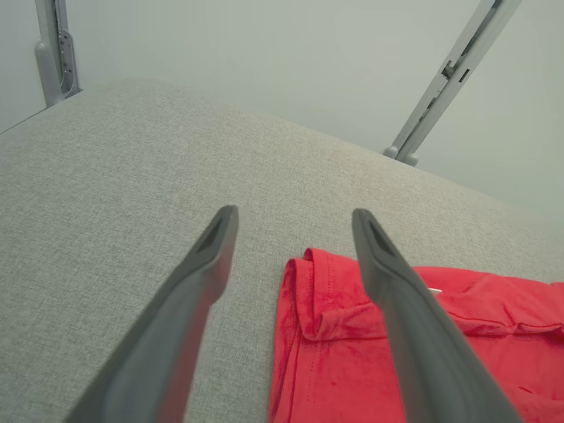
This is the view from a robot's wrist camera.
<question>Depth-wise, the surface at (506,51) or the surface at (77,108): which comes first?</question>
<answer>The surface at (77,108)</answer>
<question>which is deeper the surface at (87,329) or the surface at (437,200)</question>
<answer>The surface at (437,200)</answer>
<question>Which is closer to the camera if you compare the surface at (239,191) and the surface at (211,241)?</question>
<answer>The surface at (211,241)</answer>
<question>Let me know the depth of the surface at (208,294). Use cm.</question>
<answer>About 7.8 cm</answer>
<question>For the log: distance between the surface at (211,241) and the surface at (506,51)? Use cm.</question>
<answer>About 89.0 cm</answer>
